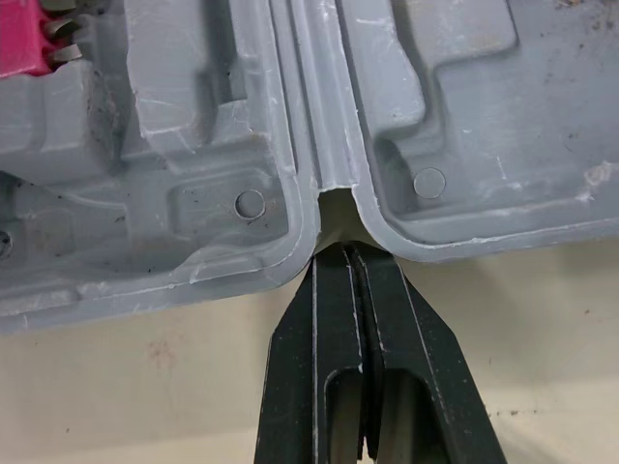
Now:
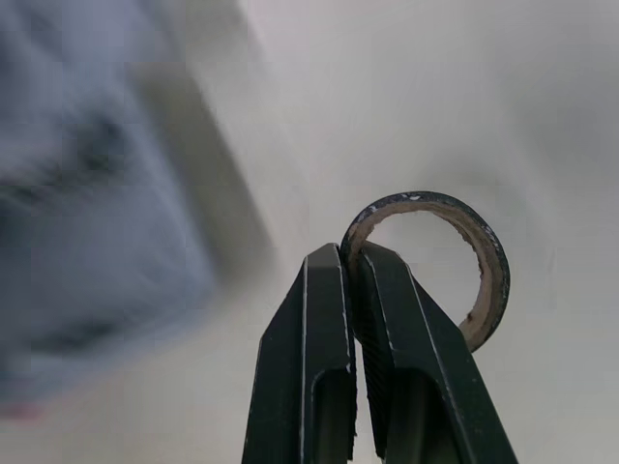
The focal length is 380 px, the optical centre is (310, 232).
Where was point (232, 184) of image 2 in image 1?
out of view
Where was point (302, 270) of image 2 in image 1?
on the gripper
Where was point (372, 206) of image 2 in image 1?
moved
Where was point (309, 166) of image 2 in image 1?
out of view
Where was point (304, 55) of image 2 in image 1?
out of view
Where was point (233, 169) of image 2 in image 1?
out of view
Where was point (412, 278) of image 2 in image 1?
on the gripper
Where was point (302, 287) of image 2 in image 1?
on the gripper
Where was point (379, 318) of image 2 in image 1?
on the gripper
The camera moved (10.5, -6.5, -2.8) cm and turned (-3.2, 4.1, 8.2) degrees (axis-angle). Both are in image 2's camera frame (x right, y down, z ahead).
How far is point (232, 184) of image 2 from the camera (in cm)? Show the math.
Same point in image 1: out of view, so can't triangulate
Depth ≈ 12.9 cm
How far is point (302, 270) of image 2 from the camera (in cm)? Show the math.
Same point in image 1: it moves with the camera, so can't triangulate
Depth ≈ 7.8 cm
